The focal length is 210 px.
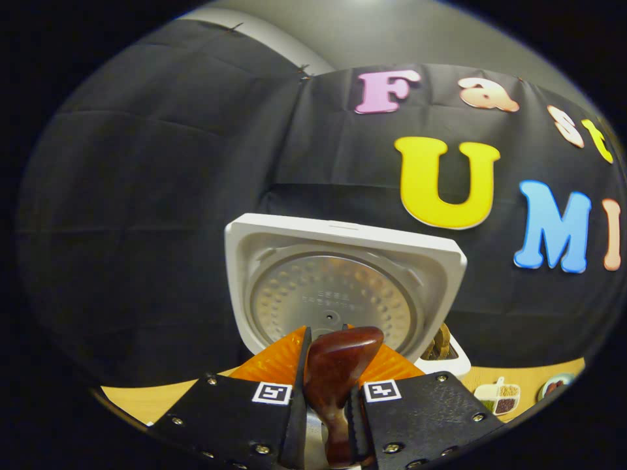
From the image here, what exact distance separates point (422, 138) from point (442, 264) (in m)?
0.60

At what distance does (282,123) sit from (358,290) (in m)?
0.91

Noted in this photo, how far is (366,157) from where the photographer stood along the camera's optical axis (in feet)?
2.11

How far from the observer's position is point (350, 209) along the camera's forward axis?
66.0cm

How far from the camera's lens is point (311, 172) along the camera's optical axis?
0.74 metres

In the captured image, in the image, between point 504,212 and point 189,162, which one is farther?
point 189,162

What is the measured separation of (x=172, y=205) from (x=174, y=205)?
10 millimetres

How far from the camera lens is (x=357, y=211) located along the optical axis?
0.65m

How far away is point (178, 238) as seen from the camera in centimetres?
64.0

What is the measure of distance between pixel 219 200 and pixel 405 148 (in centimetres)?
67.7

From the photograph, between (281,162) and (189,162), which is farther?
(281,162)

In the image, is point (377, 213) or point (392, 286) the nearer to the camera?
point (392, 286)

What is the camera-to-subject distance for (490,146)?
426 mm

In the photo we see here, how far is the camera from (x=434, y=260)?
14.8 centimetres

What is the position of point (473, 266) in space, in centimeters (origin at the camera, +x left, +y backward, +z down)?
(-44.6, -46.0, 9.7)

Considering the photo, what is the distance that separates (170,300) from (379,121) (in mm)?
1073

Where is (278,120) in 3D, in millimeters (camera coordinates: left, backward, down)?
(161, -795, -575)

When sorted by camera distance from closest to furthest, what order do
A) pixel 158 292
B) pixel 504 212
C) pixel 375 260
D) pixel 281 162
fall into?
1. pixel 375 260
2. pixel 504 212
3. pixel 158 292
4. pixel 281 162

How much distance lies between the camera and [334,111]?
0.72m

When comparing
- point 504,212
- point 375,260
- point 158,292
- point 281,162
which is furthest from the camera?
point 281,162

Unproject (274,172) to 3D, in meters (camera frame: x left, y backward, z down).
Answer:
(0.161, -0.819, -0.293)

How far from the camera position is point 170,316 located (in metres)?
0.62

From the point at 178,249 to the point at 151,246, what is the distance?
11.1 cm
